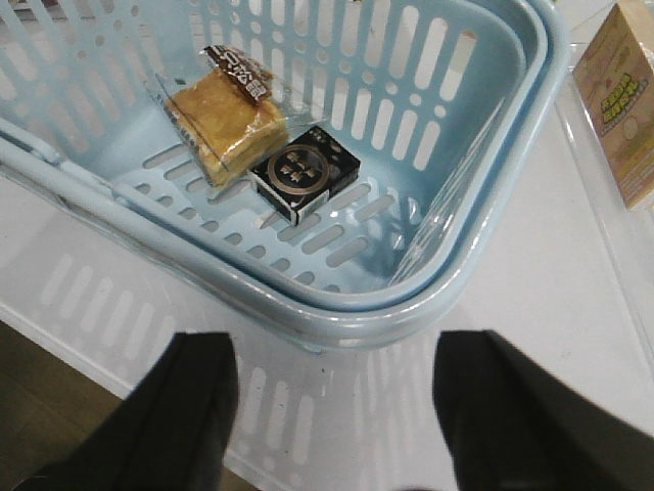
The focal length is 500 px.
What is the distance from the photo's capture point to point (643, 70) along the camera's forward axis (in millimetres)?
400

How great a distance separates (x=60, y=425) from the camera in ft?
3.41

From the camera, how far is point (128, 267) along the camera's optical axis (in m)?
0.39

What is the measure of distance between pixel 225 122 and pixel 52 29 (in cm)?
12.5

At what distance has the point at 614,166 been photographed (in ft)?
1.44

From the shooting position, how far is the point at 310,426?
1.125 ft

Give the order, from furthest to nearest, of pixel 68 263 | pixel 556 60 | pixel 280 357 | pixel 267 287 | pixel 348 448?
1. pixel 68 263
2. pixel 280 357
3. pixel 348 448
4. pixel 556 60
5. pixel 267 287

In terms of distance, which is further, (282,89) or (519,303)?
(282,89)

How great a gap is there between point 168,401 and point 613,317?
0.39m

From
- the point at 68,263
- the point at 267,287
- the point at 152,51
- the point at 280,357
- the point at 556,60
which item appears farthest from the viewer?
the point at 152,51

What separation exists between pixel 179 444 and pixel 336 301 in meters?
0.11

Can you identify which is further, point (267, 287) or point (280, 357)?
point (280, 357)

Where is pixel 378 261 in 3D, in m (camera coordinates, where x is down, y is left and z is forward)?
(0.022, -0.043, 0.394)

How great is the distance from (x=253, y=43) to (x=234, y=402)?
343 millimetres

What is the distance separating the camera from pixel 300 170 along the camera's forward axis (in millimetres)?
398

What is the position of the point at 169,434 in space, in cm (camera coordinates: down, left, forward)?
(3.2, 2.4, 8.0)

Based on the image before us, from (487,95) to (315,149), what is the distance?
0.482ft

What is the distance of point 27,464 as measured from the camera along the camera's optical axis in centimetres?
100.3

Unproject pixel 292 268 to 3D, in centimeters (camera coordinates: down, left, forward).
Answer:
(2.7, 2.4, 38.7)

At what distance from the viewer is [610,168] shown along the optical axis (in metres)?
0.44

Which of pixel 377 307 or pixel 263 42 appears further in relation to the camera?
pixel 263 42

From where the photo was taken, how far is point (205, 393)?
0.09m

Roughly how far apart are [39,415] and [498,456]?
119.6 cm
